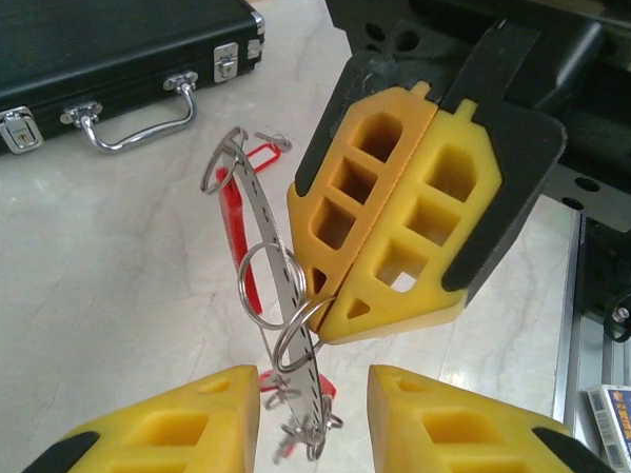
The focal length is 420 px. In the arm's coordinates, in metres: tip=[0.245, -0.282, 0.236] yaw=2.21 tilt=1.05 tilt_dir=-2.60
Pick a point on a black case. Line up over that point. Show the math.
Black case: pixel (66, 43)
Where the gripper would land: (257, 465)
Error right in the picture ≈ -0.184 m
Error up in the picture ≈ 0.305 m
Picture right, in the arm's axes = (cos(yaw), sin(yaw)) = (cos(2.21), sin(2.21)) = (-0.597, 0.803)
Picture up, in the arm's axes = (-sin(yaw), cos(yaw)) = (-0.803, -0.597)
Move = error right × picture right + error up × picture up = -0.184 × (-0.597, 0.803) + 0.305 × (-0.803, -0.597) = (-0.135, -0.330) m
Target = tip + move = (0.245, -0.282) + (-0.135, -0.330) = (0.110, -0.612) m
Length of the move = √((-0.135)² + (-0.330)²) = 0.357 m
Already lined up (within 0.02 m)? 0.357 ≥ 0.02, so no
